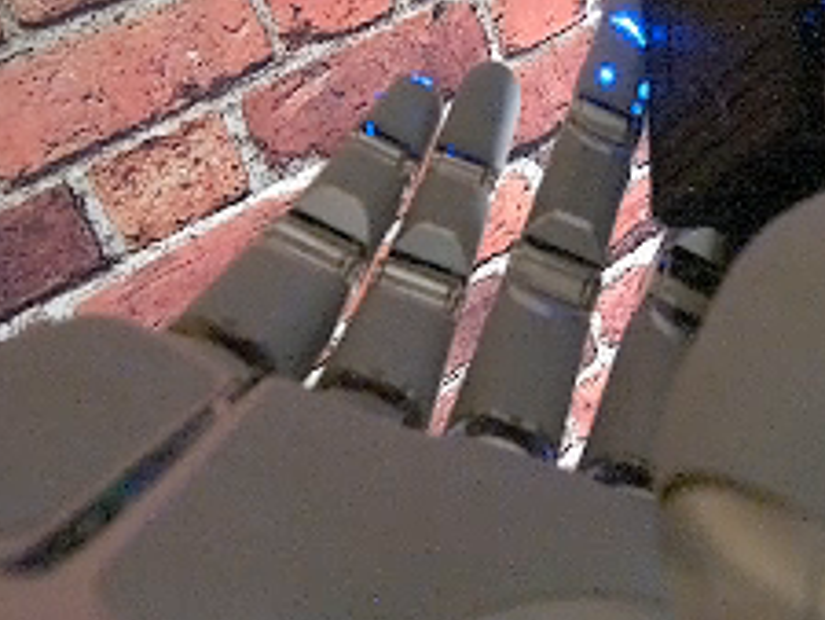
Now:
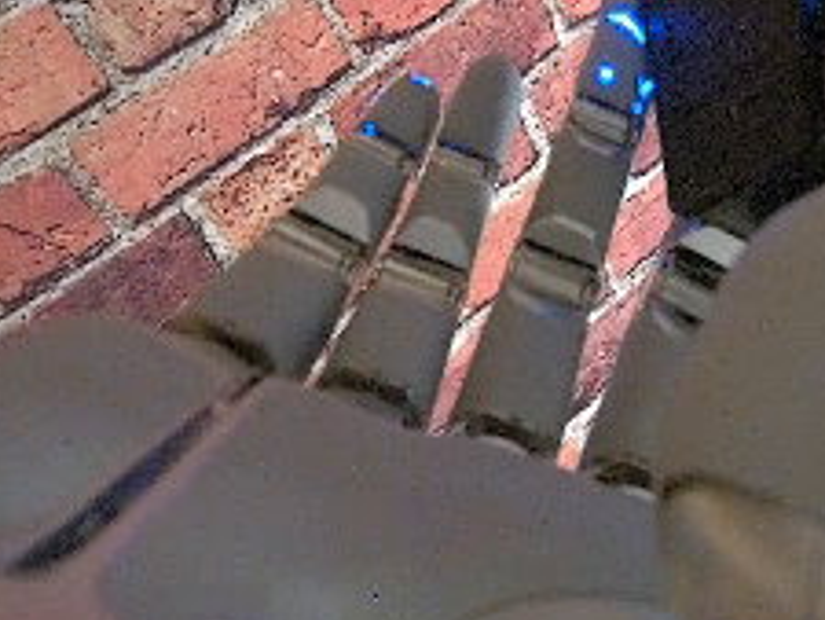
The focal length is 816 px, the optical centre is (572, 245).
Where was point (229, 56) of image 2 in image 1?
[140, 28]
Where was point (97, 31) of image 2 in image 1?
out of view
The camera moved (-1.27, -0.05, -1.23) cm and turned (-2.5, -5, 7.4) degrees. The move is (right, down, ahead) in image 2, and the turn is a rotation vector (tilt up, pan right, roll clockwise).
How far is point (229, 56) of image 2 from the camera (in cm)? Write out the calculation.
Same point in image 1: (140, 28)
Lens distortion: small, but non-square pixels can throw off triangulation
Estimated depth ~ 54.6 cm
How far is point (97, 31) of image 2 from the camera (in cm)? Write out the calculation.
Same point in image 1: out of view, so can't triangulate
Estimated depth ~ 50.7 cm
